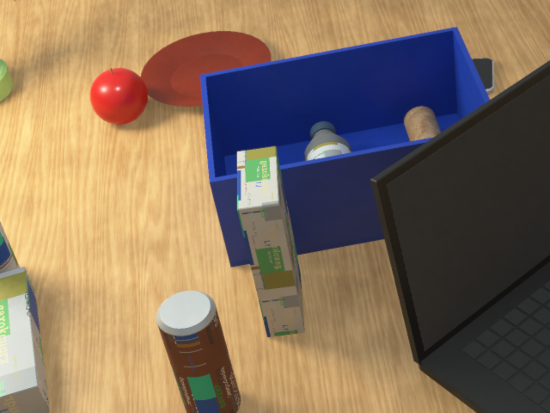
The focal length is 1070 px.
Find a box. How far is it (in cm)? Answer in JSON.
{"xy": [270, 241], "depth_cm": 99.0}
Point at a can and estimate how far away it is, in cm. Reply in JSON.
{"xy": [198, 353], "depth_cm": 93.1}
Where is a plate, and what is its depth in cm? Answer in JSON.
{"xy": [195, 58], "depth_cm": 148.3}
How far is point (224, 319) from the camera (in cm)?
110.3
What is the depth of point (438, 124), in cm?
128.9
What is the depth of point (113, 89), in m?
1.350
